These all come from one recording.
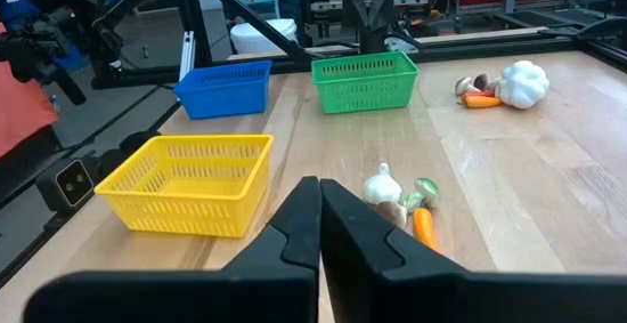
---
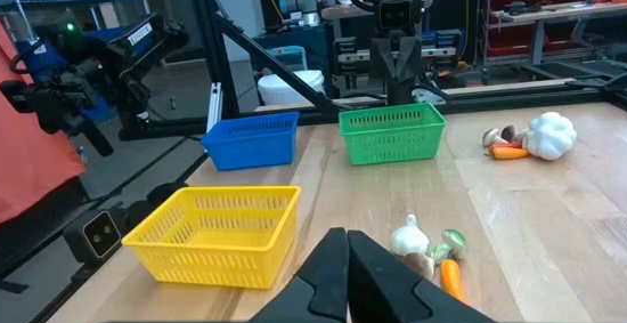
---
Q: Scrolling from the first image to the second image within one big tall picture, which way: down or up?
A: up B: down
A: A
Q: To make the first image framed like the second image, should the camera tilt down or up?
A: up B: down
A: A
